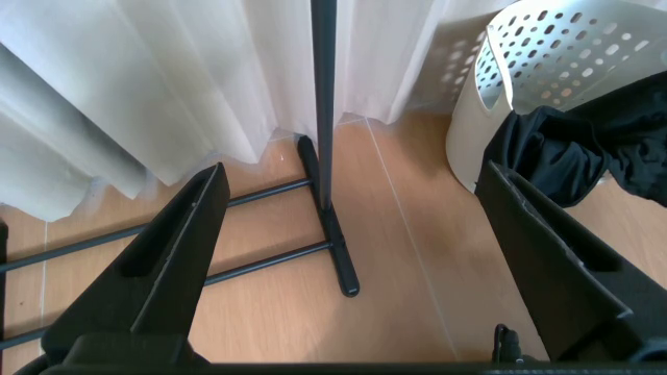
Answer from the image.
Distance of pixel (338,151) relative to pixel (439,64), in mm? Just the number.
318
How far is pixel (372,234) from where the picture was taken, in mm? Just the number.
807
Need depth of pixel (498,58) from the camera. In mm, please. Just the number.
507
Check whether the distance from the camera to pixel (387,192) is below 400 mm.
no
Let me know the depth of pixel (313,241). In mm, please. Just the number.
798
